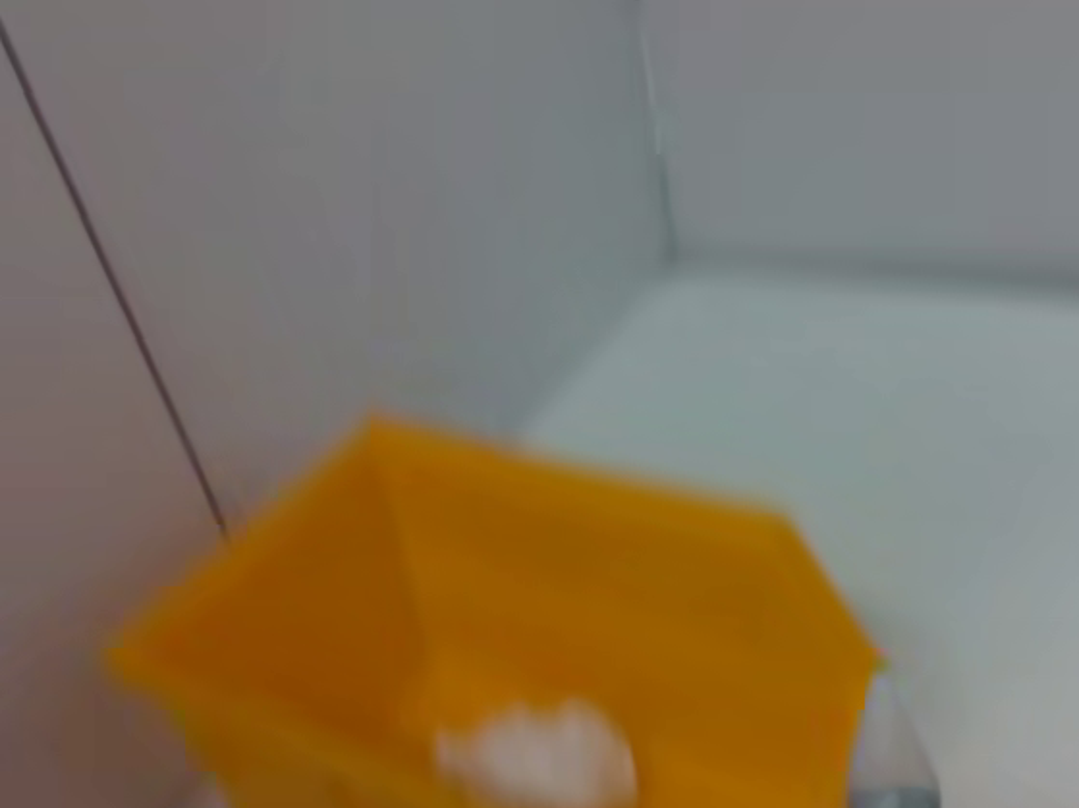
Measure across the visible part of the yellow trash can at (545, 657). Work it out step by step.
Actual span: about 24.5 cm
Edges: (114, 657), (875, 657)
Apparent span = 875 - 114 = 761 px
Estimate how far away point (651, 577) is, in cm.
41.3
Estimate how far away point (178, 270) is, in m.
0.447
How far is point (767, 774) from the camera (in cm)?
42.7
